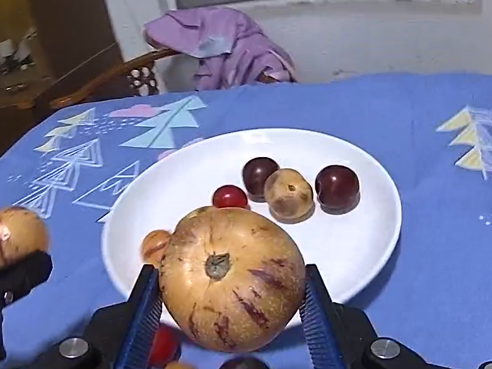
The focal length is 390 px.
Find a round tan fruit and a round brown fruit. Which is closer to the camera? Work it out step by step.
Round tan fruit: at (13, 231), depth: about 18.0 cm
Round brown fruit: at (234, 271), depth: about 10.6 cm
Comparison: 10.6 < 18.0
Closer: round brown fruit
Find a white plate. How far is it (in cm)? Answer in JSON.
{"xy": [349, 246], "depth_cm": 30.5}
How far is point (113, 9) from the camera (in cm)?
140.4
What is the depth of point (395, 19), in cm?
117.1
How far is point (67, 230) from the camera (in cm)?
40.2
